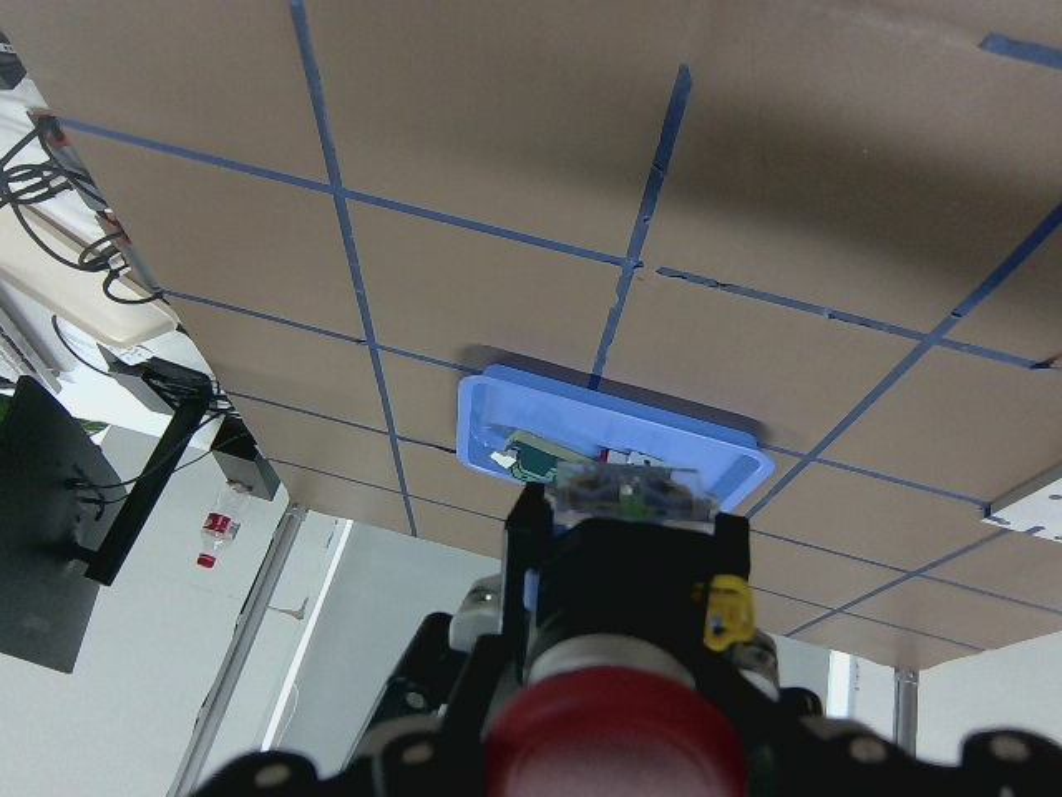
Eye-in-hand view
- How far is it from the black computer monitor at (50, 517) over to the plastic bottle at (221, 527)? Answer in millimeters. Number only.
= 404
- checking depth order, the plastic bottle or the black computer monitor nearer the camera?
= black computer monitor
